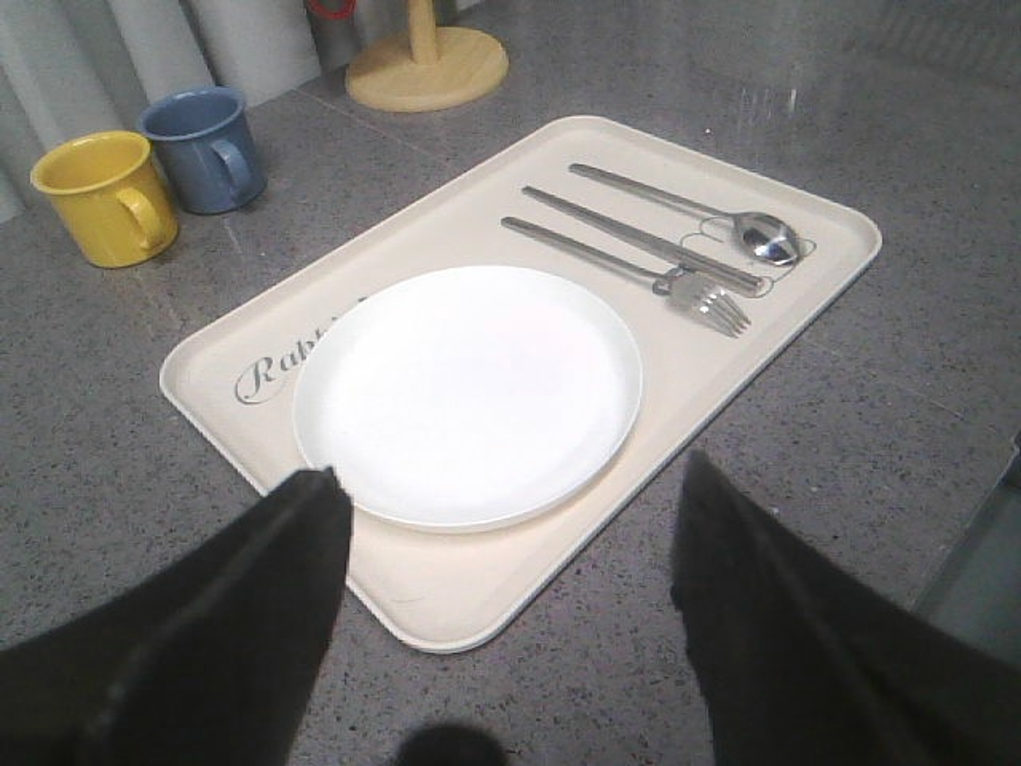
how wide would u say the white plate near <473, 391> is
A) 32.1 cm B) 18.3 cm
B) 18.3 cm
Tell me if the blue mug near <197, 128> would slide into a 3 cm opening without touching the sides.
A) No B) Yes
A) No
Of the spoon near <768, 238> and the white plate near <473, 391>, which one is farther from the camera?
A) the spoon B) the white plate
A) the spoon
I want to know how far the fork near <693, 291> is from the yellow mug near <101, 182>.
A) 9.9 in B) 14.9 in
B) 14.9 in
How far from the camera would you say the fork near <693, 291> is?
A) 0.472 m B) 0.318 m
A) 0.472 m
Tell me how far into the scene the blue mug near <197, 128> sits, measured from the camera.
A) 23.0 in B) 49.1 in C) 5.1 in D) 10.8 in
A) 23.0 in
